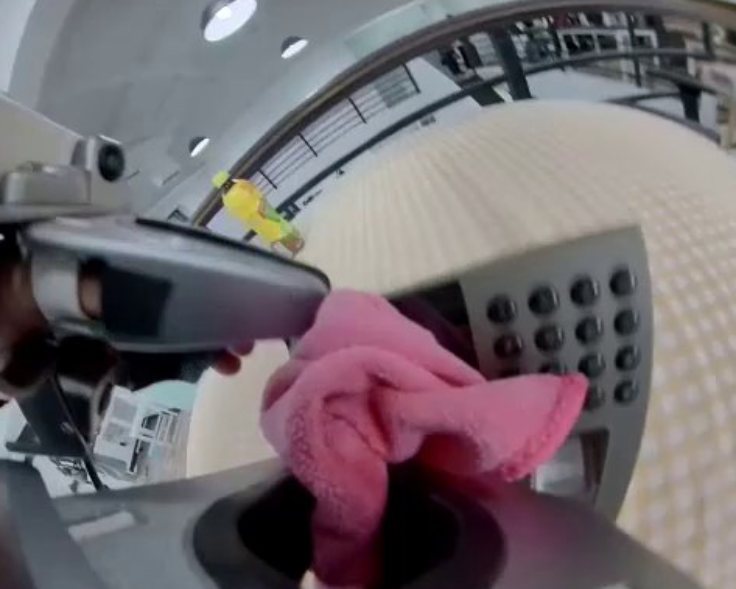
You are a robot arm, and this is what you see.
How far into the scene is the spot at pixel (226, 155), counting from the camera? 551.0cm
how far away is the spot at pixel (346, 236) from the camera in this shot 45.9cm
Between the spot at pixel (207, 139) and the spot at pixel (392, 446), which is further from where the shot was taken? the spot at pixel (207, 139)
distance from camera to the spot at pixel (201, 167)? 541.5cm
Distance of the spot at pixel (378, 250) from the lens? 37.2cm
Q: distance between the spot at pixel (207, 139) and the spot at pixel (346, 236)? 707.5cm
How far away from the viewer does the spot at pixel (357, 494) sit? 5.9cm
